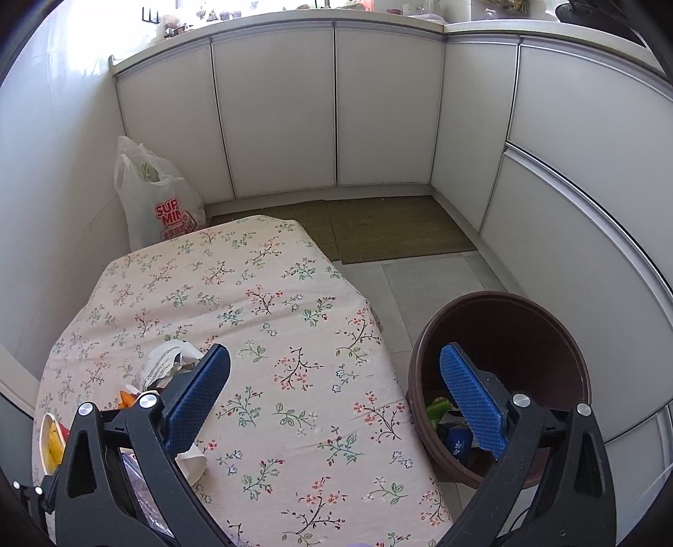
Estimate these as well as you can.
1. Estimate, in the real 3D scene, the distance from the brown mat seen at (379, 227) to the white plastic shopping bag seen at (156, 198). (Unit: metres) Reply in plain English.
roughly 0.782 m
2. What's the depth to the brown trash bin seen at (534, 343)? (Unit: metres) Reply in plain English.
0.295 m from the camera.
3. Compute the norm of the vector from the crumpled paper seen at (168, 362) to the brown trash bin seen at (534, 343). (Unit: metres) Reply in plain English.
approx 0.486 m
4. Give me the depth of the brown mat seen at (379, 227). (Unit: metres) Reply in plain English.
About 0.917 m from the camera.
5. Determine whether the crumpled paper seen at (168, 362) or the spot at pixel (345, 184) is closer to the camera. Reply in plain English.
The nearer one is the crumpled paper seen at (168, 362).
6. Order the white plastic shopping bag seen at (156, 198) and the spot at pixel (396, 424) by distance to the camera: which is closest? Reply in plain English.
It looks like the spot at pixel (396, 424) is nearer.
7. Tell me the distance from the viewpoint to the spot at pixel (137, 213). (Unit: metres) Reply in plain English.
Somewhere near 0.649 m.
